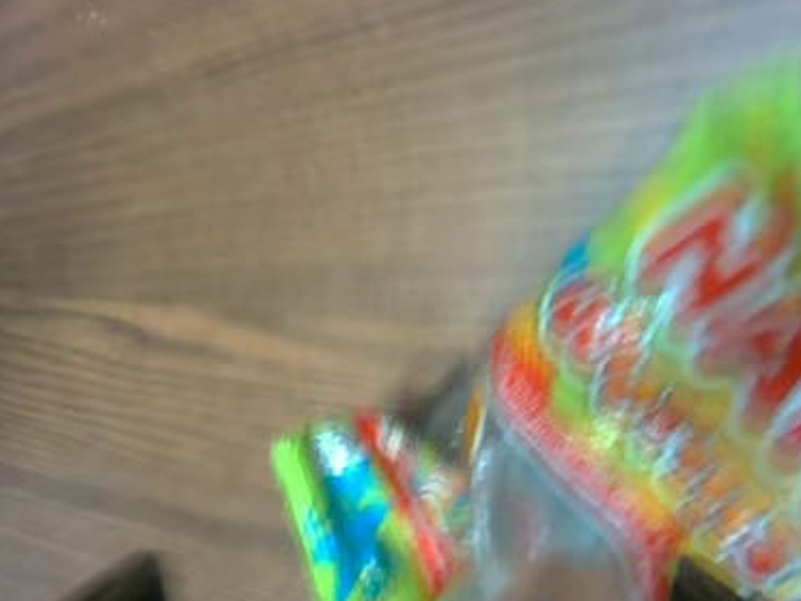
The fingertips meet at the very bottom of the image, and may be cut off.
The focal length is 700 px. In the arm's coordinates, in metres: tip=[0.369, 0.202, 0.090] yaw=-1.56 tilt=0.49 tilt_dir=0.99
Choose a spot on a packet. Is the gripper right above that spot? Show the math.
Packet: at (698, 425)
Going straight down, the gripper lands at: (527, 456)
Gap right in the image ~ 0.034 m
Gap up in the image ~ 0.014 m
Image right, in the arm's axes = (cos(yaw), sin(yaw)) = (cos(-1.56), sin(-1.56)) = (0.011, -1.000)
Image up, in the arm's axes = (-sin(yaw), cos(yaw)) = (1.000, 0.011)
Move = gap right * image right + gap up * image up = 0.034 * (0.011, -1.000) + 0.014 * (1.000, 0.011) = (0.014, -0.034) m
Target = tip + move = (0.369, 0.202) + (0.014, -0.034) = (0.383, 0.168) m
Length of the move = sqrt(0.014**2 + (-0.034)**2) = 0.037 m
Lined up (within 0.02 m)? 0.037 >= 0.02, so no
